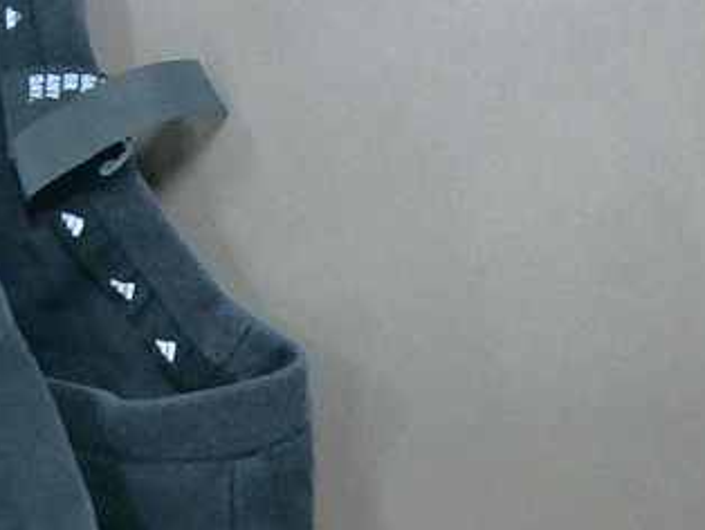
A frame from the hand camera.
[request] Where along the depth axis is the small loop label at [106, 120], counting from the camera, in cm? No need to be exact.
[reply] Close to 24 cm.
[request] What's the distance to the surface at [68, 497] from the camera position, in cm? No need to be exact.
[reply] Around 22 cm.
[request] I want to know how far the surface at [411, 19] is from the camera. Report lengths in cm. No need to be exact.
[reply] It's 26 cm away.
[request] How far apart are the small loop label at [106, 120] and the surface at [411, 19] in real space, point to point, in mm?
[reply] Best guess: 77 mm.
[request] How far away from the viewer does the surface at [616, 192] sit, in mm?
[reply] Looks like 241 mm.
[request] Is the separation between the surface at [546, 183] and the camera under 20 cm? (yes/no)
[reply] No.
